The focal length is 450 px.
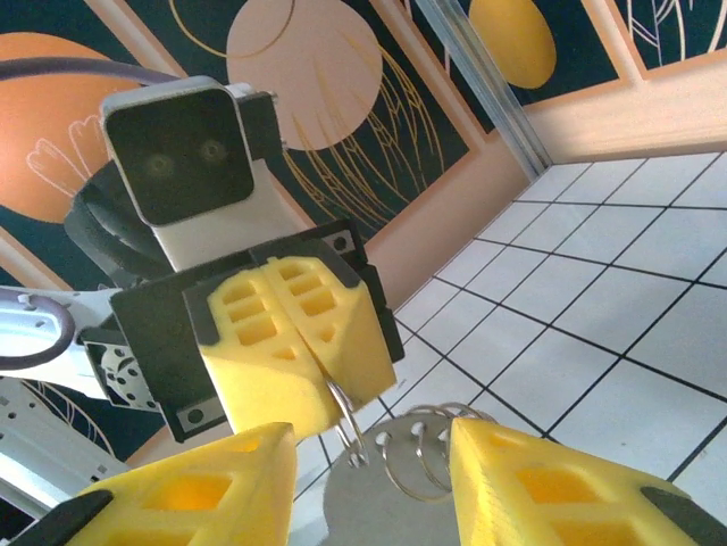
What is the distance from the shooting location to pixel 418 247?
825 millimetres

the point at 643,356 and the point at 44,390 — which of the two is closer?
the point at 643,356

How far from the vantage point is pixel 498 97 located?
2.602ft

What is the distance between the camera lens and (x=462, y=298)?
0.666 meters

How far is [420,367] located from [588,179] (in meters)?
0.391

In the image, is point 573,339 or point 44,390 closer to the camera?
point 573,339

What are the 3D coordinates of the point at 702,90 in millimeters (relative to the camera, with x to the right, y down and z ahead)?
(398, -219, 521)

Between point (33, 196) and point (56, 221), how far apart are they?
45 mm

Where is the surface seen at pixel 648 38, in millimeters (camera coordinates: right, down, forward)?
(339, -284, 528)

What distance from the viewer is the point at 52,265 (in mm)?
672

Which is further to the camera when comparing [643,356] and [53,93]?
[53,93]

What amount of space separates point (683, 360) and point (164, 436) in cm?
74.9

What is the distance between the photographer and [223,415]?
180 millimetres

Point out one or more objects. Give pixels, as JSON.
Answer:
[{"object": "keyring", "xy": [423, 458]}]

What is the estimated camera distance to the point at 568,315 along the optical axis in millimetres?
491

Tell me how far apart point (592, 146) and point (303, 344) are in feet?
2.488

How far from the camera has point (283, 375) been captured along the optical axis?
10.8 centimetres

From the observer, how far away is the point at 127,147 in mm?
147
